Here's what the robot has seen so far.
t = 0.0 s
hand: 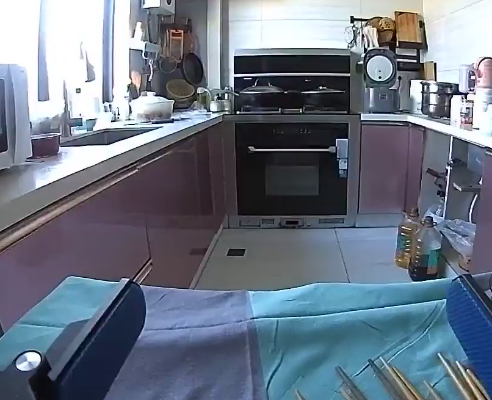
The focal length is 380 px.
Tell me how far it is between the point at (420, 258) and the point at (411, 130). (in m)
0.94
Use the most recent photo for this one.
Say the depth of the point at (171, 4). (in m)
2.42
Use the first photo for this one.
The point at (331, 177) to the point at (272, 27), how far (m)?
1.27
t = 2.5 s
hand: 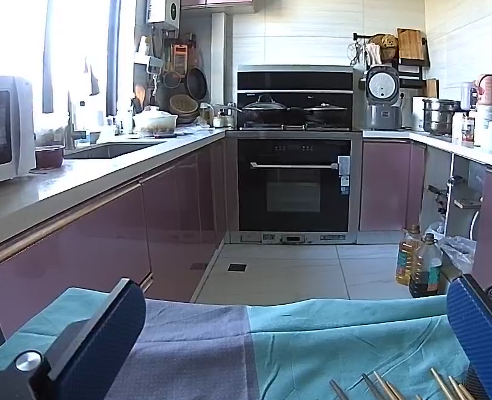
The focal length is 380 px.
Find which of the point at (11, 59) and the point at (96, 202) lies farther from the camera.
point at (11, 59)
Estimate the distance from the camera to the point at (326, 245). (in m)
2.51
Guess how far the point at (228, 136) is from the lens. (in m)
2.46
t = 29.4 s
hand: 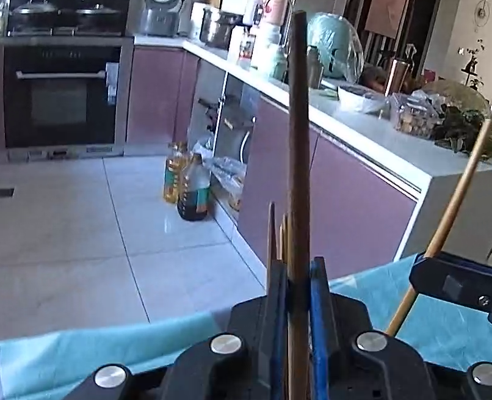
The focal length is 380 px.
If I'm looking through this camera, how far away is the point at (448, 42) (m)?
3.75
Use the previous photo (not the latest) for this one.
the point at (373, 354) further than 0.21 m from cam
yes
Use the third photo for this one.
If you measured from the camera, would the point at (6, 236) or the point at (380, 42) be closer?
point at (6, 236)
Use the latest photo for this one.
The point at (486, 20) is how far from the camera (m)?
3.63
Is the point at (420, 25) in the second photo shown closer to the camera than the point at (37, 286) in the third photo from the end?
no
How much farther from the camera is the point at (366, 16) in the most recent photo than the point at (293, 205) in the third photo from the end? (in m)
0.80
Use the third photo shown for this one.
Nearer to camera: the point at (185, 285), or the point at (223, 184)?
point at (185, 285)
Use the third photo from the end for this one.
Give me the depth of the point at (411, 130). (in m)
2.25
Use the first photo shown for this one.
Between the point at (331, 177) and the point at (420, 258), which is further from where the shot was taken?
point at (331, 177)
